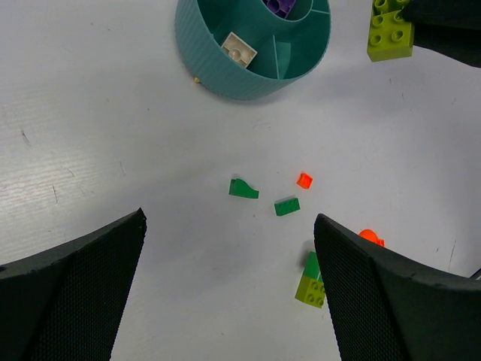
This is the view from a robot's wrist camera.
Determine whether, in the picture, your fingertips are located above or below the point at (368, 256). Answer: Above
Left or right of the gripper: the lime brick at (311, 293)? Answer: Right
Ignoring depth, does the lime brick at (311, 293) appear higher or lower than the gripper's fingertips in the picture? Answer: Lower
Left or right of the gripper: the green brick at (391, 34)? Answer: Right
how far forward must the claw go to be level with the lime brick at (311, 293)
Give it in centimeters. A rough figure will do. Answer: 5 cm
